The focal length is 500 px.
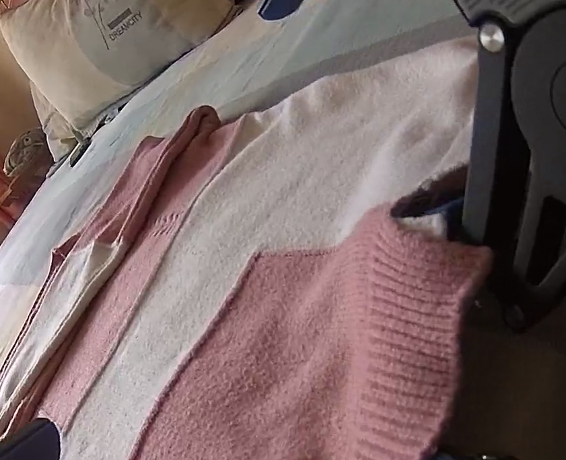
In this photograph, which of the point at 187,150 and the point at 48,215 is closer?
the point at 187,150

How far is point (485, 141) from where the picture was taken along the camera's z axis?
0.408 ft

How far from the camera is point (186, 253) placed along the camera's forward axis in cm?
32.6

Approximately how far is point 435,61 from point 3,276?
0.92m

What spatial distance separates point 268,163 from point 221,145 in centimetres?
9.5

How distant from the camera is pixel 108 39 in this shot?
0.96 m

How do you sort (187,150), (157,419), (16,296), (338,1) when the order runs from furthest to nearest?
1. (16,296)
2. (338,1)
3. (187,150)
4. (157,419)

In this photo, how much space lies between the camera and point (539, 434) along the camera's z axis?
0.12 meters

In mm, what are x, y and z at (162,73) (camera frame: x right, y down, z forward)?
(-253, -349, 1041)

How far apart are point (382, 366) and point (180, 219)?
0.826 feet

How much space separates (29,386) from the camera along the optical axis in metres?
0.36

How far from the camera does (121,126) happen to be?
3.030 feet

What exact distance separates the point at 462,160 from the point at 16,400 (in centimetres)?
37.1

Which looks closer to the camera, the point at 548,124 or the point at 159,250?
the point at 548,124

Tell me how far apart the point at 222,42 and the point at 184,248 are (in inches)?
21.76

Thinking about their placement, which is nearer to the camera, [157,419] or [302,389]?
[302,389]

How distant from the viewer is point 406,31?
0.34 m

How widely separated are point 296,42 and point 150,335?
349 mm

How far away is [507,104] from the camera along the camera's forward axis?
0.384 ft

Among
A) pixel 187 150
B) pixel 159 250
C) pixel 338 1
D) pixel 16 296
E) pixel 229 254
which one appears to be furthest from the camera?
pixel 16 296

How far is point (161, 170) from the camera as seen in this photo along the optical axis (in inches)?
17.09

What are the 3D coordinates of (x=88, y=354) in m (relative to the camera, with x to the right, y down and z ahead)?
(-0.141, 0.089, 0.337)

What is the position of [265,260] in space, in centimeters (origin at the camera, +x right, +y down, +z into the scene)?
(-0.9, 1.6, 26.0)
